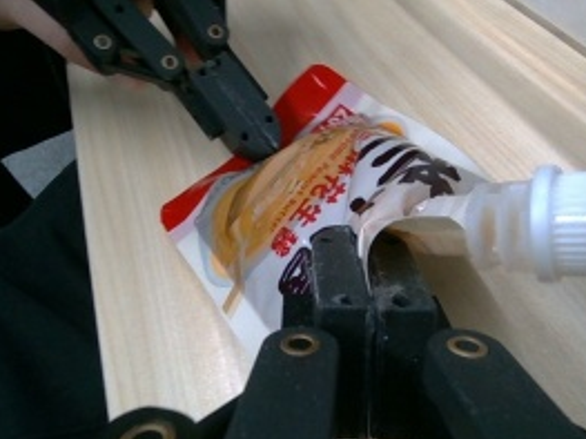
For this photo, is point (188,359) or point (433,47) closer to the camera? Use a full sentence. -> Between point (188,359) and point (433,47), the one closer to the camera is point (188,359).
For this photo, is point (342,83) or point (255,72) closer to the camera? Use a full sentence. -> Between point (342,83) and point (255,72), the one closer to the camera is point (342,83).
distance camera point (397,14)
In centimetres, please. Use a full sentence. -> In camera coordinates, point (397,14) has a depth of 21.7 cm.
What's the camera depth reading for point (177,112) (centimetres)? Use a full sentence. -> Relative to the camera, point (177,112) sits at a depth of 24.5 cm.
